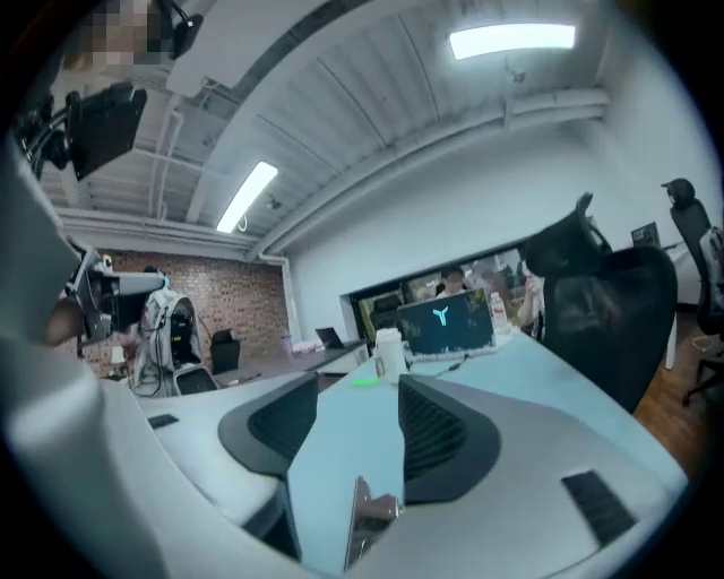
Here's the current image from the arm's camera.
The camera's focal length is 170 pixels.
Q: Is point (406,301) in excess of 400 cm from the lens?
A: No
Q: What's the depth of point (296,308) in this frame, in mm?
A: 2730 mm
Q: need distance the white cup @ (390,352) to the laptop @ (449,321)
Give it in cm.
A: 26.2 cm
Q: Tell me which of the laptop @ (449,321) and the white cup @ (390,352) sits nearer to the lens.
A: The white cup
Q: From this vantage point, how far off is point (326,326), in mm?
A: 2442 mm
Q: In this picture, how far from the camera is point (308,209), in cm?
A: 187.5 cm
